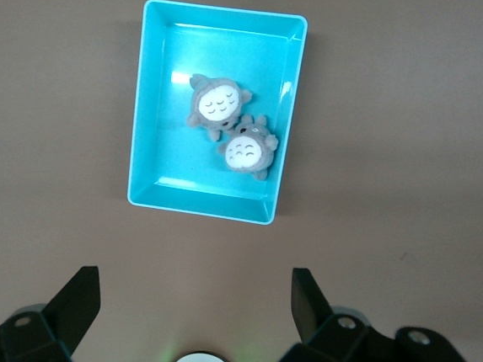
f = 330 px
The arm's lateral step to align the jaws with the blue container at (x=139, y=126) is 4.6 inches to the left.
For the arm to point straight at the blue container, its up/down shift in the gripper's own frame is 3.5 inches up.
